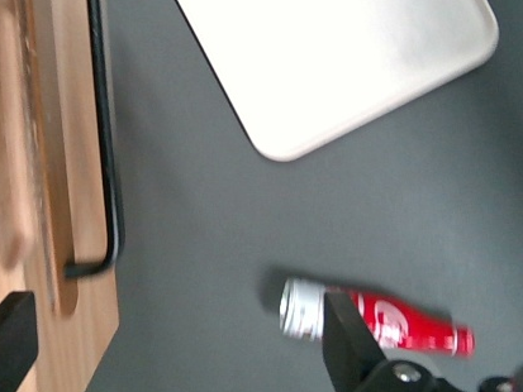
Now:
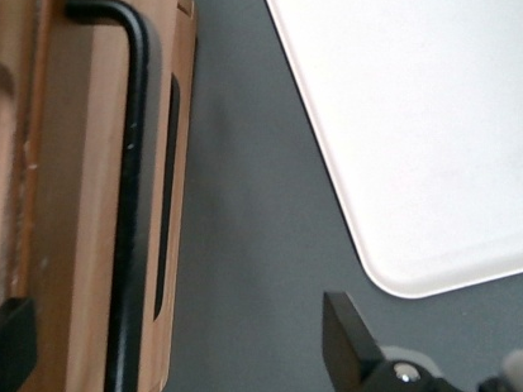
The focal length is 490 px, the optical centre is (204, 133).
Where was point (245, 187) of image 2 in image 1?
[153, 100]
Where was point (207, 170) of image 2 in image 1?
[119, 91]
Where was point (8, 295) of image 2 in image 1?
[33, 137]
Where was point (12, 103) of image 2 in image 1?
[12, 13]
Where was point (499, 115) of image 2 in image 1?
[332, 15]
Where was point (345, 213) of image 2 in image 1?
[233, 106]
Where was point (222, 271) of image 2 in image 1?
[145, 170]
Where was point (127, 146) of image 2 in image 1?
[93, 32]
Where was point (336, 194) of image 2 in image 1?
[225, 93]
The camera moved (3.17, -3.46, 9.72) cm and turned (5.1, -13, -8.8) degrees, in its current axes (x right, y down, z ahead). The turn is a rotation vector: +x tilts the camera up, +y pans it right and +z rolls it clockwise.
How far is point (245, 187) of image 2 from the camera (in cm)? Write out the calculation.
In image 1: (153, 100)
Lens distortion: small
With the camera's turn undone = (153, 100) rotated by (-5.1, 13, 8.8) degrees = (267, 145)
Disparity in y = 145 - 187 = -42 px
Pixels from centre = 145 - 133 = 12 px
Depth = (focal length * move down - pixels from centre * move ahead) / disparity = (490 * (-3.46) - 12 * 9.72) / (-42) = (-1695.4 - 116.64) / (-42) = -1812.04 / (-42) = 43.1 cm
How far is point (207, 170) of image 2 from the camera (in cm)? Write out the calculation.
In image 1: (119, 91)
Lens distortion: small
With the camera's turn undone = (119, 91) rotated by (-5.1, 13, 8.8) degrees = (235, 131)
Disparity in y = 131 - 170 = -39 px
Pixels from centre = 131 - 133 = -2 px
Depth = (focal length * move down - pixels from centre * move ahead) / disparity = (490 * (-3.46) - (-2) * 9.72) / (-39) = (-1695.4 - (-19.44)) / (-39) = -1675.96 / (-39) = 43.0 cm
